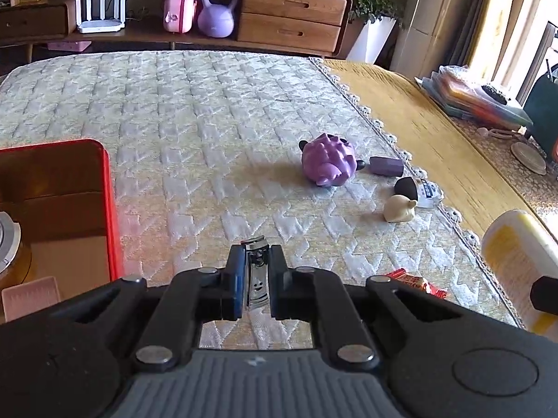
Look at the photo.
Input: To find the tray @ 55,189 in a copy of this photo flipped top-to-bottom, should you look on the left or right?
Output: left
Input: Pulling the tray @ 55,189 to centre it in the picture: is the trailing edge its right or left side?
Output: left
